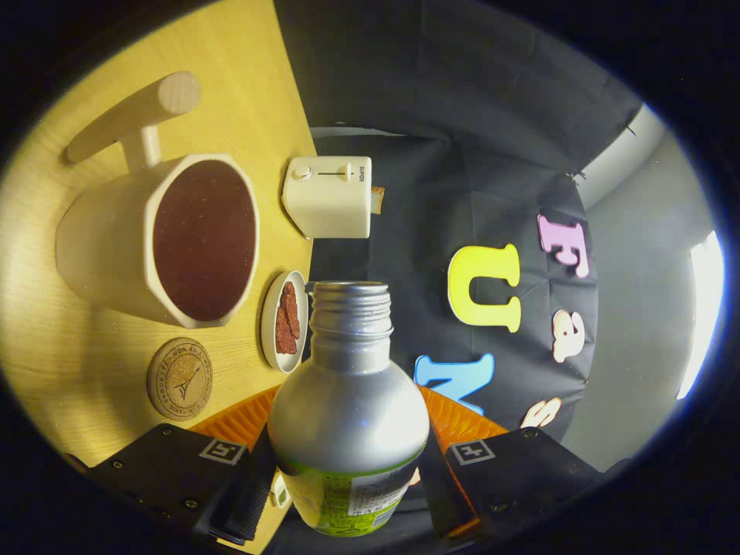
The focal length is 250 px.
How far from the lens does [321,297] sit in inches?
3.42

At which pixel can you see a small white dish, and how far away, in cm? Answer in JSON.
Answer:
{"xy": [286, 321], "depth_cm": 37.5}

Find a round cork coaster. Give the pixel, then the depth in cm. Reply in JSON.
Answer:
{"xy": [179, 378], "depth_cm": 14.4}

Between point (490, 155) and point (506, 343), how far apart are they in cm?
88.3

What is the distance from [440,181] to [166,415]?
98.0 cm

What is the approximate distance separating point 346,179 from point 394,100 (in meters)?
0.594

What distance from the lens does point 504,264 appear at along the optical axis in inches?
31.22

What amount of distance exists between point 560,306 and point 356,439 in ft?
3.535

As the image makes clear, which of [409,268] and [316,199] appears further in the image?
[409,268]

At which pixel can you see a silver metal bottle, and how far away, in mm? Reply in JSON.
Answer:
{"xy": [348, 408], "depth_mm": 74}

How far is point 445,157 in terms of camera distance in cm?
86.2

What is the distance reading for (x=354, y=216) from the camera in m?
0.435

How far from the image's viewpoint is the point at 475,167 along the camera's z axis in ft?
2.851

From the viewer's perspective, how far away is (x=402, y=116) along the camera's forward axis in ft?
2.420

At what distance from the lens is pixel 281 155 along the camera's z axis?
0.399 meters

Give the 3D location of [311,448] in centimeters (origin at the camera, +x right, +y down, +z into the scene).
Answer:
(-1.9, 6.8, 6.6)

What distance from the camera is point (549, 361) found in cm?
75.2

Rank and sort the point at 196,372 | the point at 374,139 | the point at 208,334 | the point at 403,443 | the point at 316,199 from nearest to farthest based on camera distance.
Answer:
the point at 403,443
the point at 196,372
the point at 208,334
the point at 316,199
the point at 374,139

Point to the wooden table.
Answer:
(78, 362)

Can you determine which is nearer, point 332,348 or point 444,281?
point 332,348

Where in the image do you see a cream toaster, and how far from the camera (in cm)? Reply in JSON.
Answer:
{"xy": [328, 196], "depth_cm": 38.6}

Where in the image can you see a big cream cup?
(155, 239)

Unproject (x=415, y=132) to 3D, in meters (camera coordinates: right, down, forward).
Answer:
(0.189, -0.647, 0.819)
